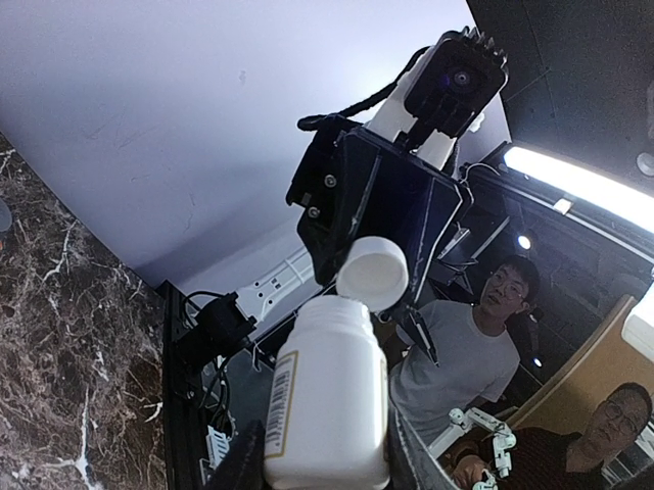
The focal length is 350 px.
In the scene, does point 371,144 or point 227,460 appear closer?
point 227,460

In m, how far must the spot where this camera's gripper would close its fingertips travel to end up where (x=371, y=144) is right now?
0.135

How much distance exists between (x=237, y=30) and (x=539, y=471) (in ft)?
4.301

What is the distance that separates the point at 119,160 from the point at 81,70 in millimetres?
189

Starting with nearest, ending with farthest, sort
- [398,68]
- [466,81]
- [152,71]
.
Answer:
[466,81] < [152,71] < [398,68]

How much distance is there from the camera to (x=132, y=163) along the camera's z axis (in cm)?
58.6

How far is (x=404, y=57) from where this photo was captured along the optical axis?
2.184 ft

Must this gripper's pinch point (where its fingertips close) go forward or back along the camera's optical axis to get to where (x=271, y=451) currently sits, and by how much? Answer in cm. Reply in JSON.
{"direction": "back", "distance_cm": 1.9}

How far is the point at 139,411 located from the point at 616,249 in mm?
788

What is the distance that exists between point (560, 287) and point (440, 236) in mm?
4247

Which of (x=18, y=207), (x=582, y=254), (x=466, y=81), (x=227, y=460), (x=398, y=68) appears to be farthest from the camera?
(x=582, y=254)

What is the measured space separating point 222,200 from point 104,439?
49.9 centimetres

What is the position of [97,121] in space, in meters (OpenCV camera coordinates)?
(-0.403, -0.227, 0.525)

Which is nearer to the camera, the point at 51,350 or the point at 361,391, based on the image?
the point at 361,391

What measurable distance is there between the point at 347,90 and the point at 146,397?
0.651 metres

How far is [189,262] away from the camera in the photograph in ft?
2.355

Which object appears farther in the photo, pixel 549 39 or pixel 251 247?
pixel 549 39

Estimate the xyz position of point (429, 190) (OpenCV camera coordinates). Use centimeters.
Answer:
(5.6, -2.8, 17.1)

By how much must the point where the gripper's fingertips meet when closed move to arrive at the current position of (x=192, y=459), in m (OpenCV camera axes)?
(-0.168, 0.226, 0.289)

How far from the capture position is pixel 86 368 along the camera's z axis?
33.4 cm

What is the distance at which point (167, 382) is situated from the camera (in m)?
0.466

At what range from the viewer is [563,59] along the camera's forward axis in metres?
2.110

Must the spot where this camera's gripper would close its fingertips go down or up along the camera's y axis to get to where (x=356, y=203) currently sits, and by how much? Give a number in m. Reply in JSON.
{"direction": "up", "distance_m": 0.072}

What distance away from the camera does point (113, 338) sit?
422 mm

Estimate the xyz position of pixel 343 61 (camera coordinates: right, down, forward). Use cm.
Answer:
(5.1, -36.9, 63.5)

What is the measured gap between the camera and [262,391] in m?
0.736

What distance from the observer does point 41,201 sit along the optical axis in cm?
43.8
